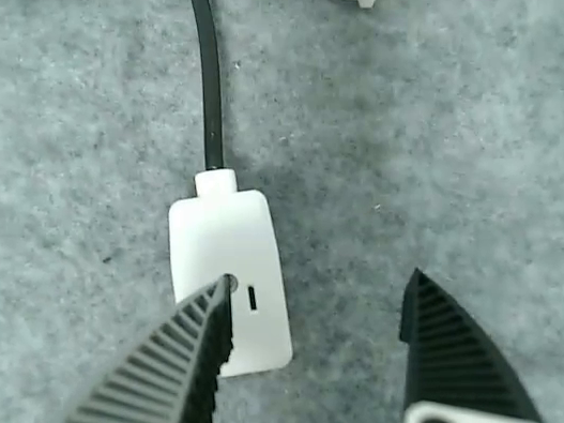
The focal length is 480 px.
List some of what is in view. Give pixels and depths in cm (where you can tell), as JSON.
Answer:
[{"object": "black cable", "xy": [206, 76]}, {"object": "white outlet socket", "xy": [233, 258], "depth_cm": 13.4}]

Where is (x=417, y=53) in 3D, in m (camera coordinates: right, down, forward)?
(0.045, -0.053, 0.160)

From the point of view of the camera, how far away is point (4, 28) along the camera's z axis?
0.155 metres

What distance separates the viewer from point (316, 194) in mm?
156

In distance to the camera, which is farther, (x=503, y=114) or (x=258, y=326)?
(x=503, y=114)

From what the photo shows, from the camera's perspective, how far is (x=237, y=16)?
158mm

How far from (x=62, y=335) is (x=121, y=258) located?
29 mm

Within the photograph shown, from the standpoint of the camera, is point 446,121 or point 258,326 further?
point 446,121

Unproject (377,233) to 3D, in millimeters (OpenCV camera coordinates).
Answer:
(31, 7, 156)

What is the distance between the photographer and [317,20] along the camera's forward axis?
0.159 meters

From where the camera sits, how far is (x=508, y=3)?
0.163 meters

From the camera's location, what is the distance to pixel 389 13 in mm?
161

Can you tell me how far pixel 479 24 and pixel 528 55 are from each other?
1.9 cm

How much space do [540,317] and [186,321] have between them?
4.61 inches

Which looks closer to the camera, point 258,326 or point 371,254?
point 258,326

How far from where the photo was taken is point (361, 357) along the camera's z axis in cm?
15.4

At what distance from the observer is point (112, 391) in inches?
3.31

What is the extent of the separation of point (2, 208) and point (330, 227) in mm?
103
